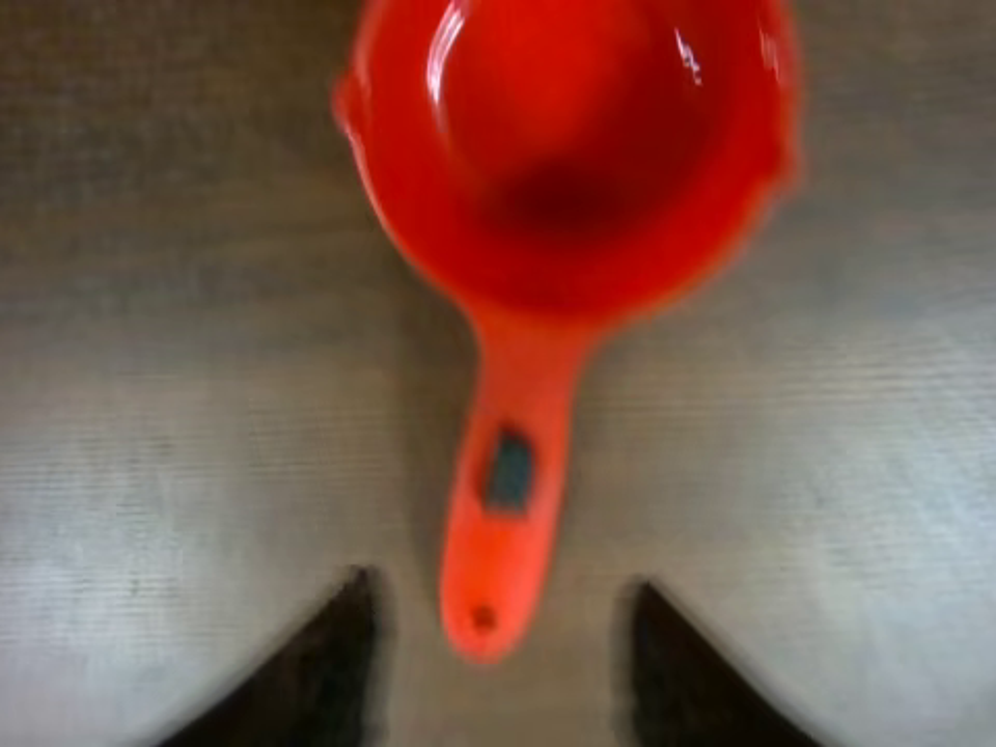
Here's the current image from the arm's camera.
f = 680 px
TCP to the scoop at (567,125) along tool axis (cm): 5.2
